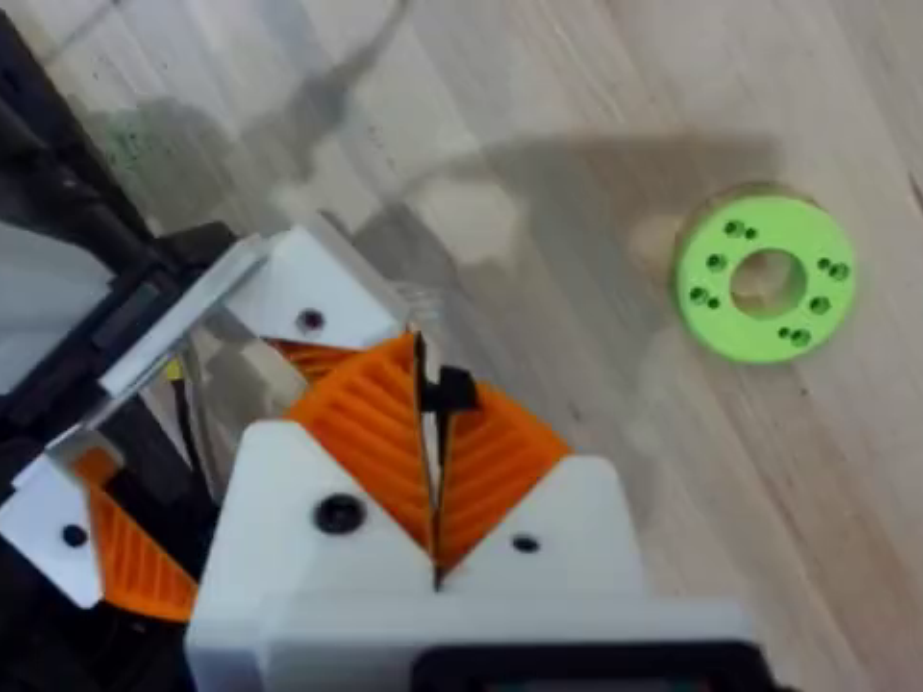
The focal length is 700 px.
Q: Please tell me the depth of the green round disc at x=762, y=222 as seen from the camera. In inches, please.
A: About 14 inches from the camera.
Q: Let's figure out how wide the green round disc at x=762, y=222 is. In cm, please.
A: Best guess: 9 centimetres.
